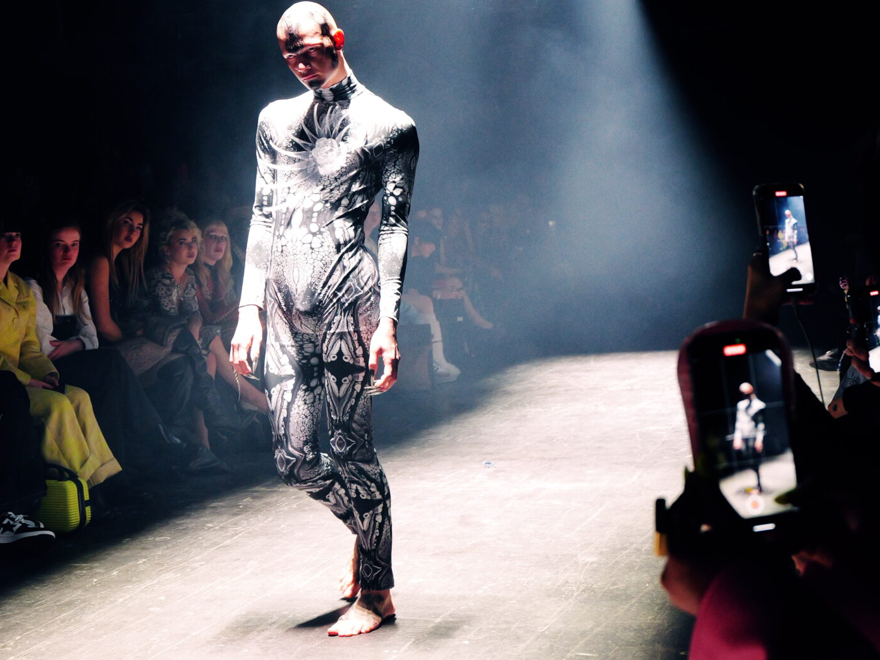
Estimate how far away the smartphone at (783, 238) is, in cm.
219.0
